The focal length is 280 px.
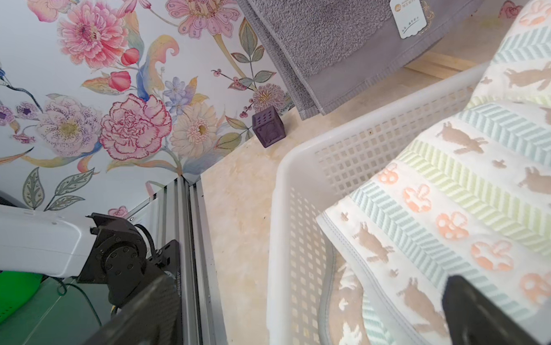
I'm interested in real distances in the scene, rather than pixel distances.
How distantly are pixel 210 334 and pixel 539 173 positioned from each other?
0.403 meters

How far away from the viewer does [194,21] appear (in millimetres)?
593

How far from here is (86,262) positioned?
376 mm

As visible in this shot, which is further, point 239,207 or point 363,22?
point 239,207

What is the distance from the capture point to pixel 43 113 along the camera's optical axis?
0.597 metres

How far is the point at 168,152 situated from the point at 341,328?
594 millimetres

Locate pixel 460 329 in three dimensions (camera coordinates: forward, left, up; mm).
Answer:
(86, -59, -46)

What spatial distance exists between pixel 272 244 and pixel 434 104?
0.241 metres

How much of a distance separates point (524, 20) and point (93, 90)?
2.374 ft

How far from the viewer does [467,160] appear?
0.232m

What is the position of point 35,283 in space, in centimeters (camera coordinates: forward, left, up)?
(70.4, 51.8, -22.0)

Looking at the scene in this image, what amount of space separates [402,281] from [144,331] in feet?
0.648

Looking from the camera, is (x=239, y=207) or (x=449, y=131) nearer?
(x=449, y=131)

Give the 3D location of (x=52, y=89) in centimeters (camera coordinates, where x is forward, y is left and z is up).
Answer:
(58.1, 43.0, 15.5)

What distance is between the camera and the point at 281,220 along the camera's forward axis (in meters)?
0.301

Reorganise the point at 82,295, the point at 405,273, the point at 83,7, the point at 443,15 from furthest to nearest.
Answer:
1. the point at 82,295
2. the point at 83,7
3. the point at 443,15
4. the point at 405,273

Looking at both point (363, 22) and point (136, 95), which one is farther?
point (136, 95)

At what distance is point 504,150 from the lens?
0.214 m

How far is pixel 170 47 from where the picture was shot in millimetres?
603

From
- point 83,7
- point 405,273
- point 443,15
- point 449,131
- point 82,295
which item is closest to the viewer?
point 405,273

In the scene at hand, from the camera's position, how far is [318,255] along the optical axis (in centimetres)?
31.4

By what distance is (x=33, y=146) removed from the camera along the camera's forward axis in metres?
0.621

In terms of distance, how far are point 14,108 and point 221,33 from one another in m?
0.413
